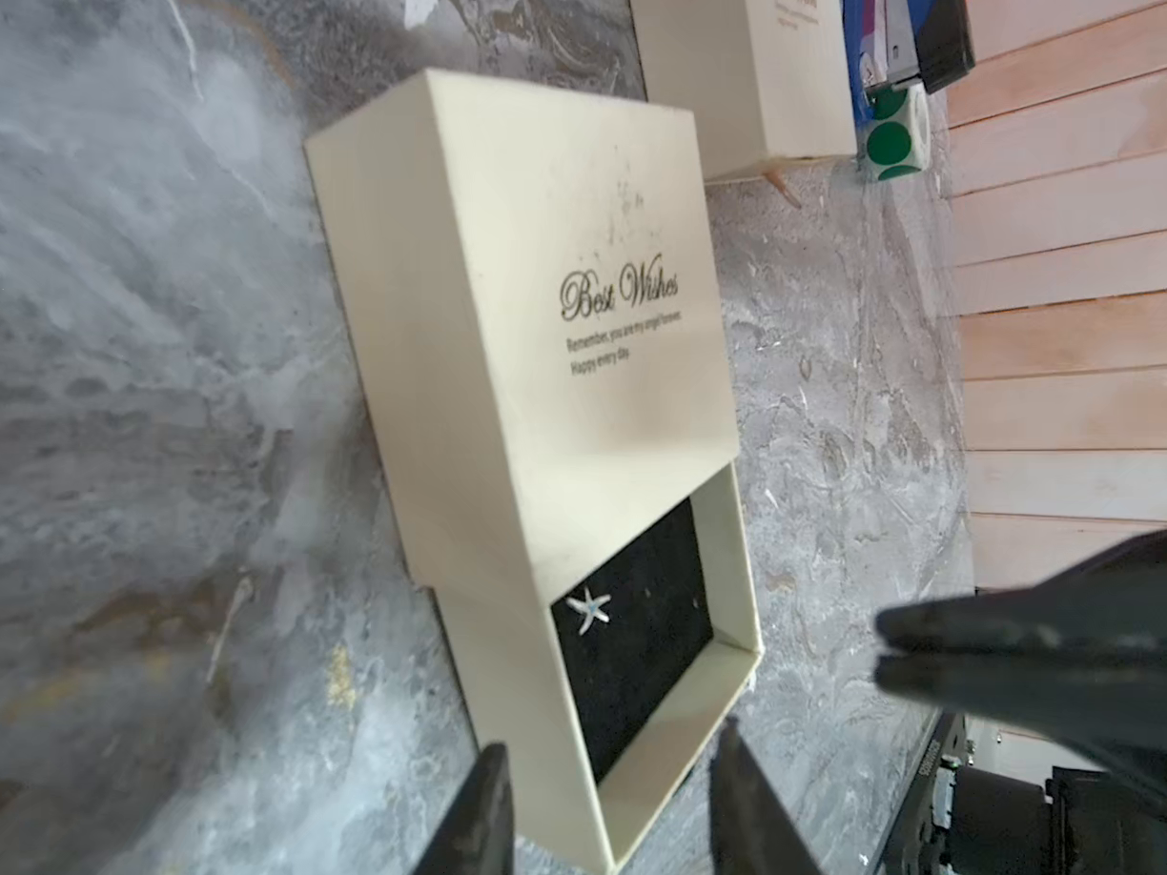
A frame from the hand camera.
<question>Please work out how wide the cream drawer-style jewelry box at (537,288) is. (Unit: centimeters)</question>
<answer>7.9</answer>
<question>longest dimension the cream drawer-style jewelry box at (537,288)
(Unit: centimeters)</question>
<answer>14.1</answer>
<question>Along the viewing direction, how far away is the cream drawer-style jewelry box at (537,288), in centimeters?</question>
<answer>10.4</answer>
